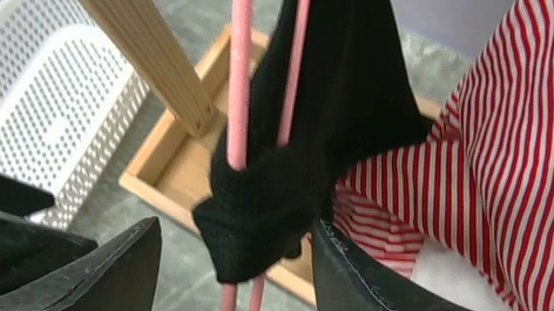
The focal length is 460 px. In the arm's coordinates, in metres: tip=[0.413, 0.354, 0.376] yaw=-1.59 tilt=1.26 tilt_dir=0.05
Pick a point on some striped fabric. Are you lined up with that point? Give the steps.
Striped fabric: pixel (511, 180)
Going straight down, the gripper lands at: (233, 228)
Offset right in the picture ~ 0.132 m
Offset up in the picture ~ 0.057 m
Picture right, in the arm's axes = (cos(yaw), sin(yaw)) = (cos(-1.59), sin(-1.59)) = (-0.019, -1.000)
Picture up, in the arm's axes = (-sin(yaw), cos(yaw)) = (1.000, -0.019)
Move = offset right * picture right + offset up * picture up = 0.132 * (-0.019, -1.000) + 0.057 * (1.000, -0.019) = (0.054, -0.133) m
Target = tip + move = (0.413, 0.354) + (0.054, -0.133) = (0.467, 0.221) m
Distance to move = sqrt(0.054**2 + (-0.133)**2) = 0.144 m
Lined up (within 0.02 m)? 0.144 >= 0.02, so no
